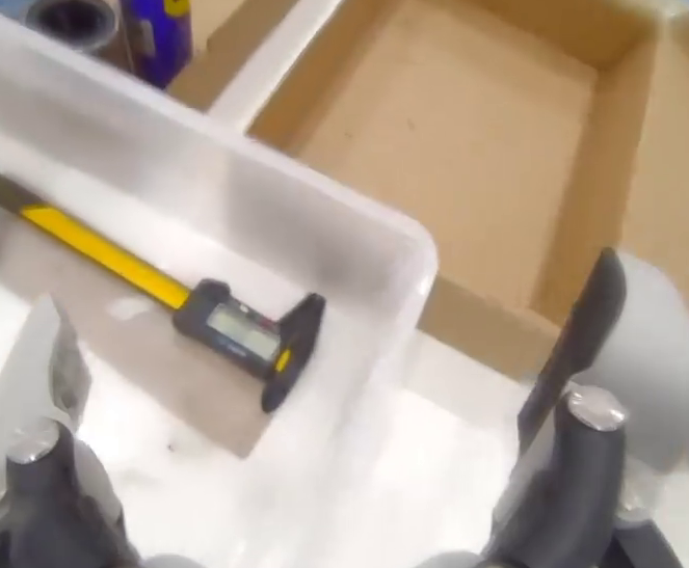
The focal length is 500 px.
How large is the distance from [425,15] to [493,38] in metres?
0.06

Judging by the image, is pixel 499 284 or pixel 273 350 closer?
pixel 273 350

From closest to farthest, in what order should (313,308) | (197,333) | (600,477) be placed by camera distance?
(600,477) < (197,333) < (313,308)

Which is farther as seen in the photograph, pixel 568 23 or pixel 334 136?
pixel 568 23

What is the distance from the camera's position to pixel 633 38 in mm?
414

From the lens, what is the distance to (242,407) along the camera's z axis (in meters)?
0.27

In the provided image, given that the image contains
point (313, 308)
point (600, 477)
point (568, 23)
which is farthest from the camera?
point (568, 23)

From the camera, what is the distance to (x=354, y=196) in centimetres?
22.4

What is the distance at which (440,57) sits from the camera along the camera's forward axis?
0.41 m

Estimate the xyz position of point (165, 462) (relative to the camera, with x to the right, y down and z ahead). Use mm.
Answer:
(-92, 92, 252)

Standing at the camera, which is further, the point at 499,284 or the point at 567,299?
the point at 499,284

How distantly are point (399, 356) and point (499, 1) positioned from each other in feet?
1.25

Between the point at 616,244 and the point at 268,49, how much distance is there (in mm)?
280

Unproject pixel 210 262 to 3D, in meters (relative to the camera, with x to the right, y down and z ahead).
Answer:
(-0.082, -0.013, 0.299)

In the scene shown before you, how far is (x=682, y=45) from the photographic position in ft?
1.30

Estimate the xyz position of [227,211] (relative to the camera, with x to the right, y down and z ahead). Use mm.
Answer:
(-67, -41, 278)

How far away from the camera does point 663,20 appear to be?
1.289ft

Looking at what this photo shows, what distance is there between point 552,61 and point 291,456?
39.9cm

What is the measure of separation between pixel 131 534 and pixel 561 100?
0.44 m

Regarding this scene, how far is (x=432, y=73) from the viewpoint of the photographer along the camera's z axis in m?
0.40

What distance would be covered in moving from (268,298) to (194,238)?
0.06 m

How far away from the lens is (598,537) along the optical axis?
0.07 m

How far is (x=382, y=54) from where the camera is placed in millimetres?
397
